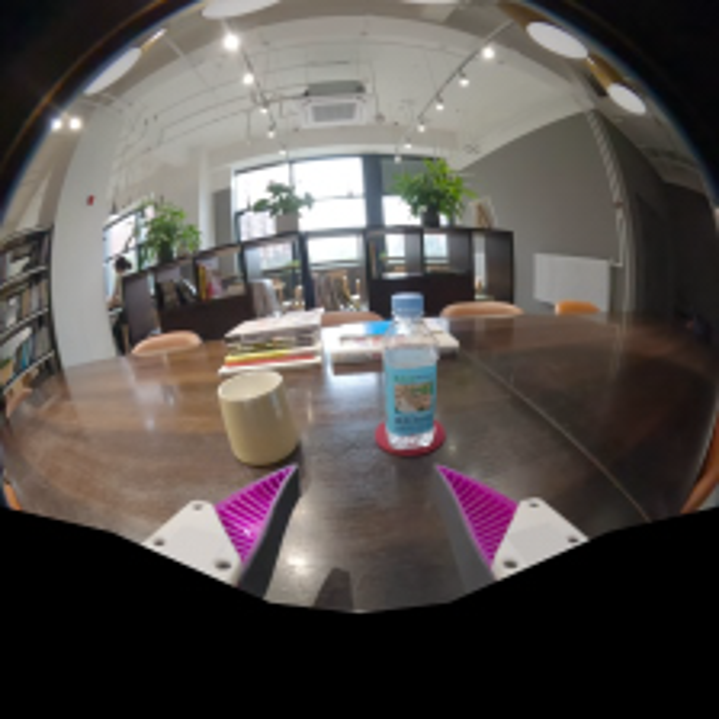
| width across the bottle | 0.051 m |
